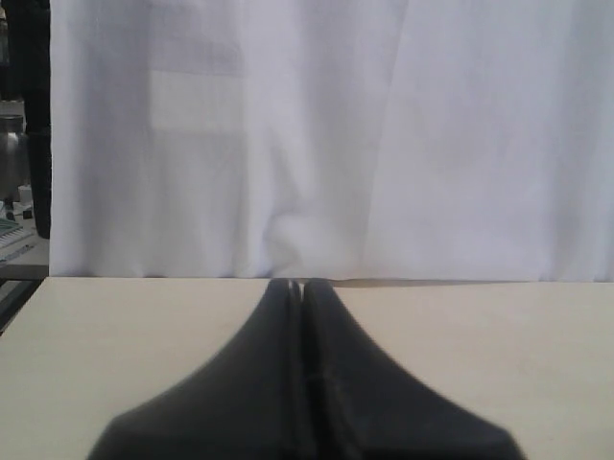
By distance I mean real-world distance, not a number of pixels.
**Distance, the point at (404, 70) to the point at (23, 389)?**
54.0 cm

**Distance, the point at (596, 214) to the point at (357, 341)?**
76.2 cm

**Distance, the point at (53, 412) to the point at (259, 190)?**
33.0 cm

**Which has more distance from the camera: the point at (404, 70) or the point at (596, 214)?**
the point at (596, 214)

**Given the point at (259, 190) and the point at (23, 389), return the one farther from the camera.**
the point at (259, 190)

